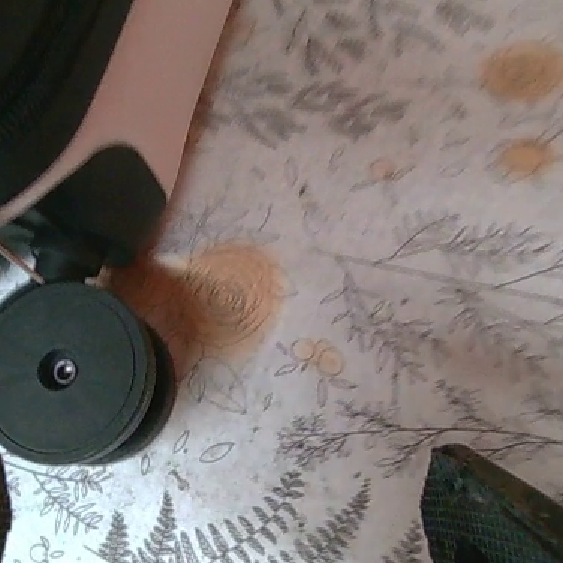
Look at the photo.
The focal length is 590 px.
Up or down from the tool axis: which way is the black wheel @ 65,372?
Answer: down
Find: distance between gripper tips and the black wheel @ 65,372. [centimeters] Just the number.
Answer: 9.2
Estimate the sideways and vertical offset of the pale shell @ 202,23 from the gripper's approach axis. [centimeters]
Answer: left 0.3 and up 6.0
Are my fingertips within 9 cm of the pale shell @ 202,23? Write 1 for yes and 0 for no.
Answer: 0
